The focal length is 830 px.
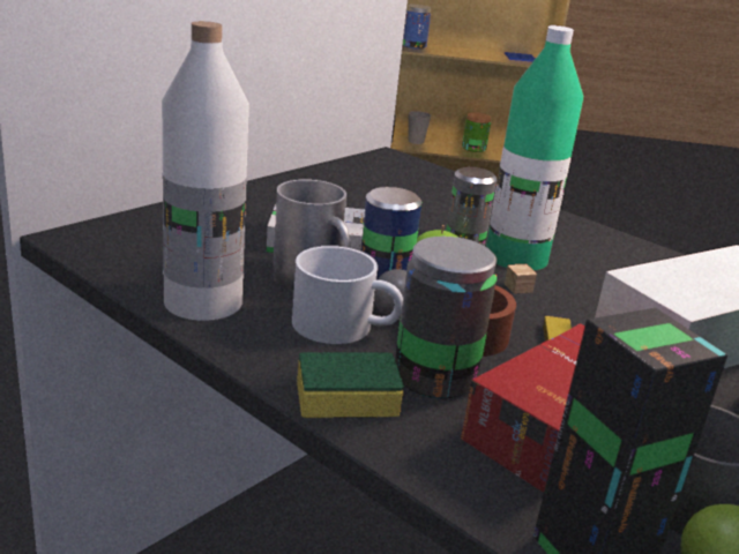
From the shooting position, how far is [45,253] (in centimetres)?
102.8

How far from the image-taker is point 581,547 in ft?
2.001

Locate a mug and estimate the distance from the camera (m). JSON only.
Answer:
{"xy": [306, 223], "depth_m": 0.965}

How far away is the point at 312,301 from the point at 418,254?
0.154 meters

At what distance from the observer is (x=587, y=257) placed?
1182 mm

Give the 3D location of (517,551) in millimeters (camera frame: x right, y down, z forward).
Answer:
(116, 214, 649)

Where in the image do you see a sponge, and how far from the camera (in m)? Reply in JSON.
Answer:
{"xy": [349, 384], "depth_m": 0.769}

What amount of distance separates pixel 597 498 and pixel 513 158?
22.56 inches

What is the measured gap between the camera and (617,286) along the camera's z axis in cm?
93.9

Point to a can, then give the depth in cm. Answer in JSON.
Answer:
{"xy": [471, 203], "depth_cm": 103.9}

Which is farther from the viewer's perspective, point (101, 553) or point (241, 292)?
point (101, 553)

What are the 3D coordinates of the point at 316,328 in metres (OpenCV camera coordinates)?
(-0.057, 0.055, 0.896)

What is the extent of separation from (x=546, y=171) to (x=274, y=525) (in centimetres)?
87.1

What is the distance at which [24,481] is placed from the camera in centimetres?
158.7

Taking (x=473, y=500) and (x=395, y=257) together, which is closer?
(x=473, y=500)

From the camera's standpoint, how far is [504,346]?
0.922 meters

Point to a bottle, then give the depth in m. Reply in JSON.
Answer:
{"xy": [203, 181], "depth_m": 0.848}

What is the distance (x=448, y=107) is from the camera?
2.756m

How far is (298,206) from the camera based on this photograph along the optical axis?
0.957m

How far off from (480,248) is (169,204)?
32.8 cm

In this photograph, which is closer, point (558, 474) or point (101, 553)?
point (558, 474)
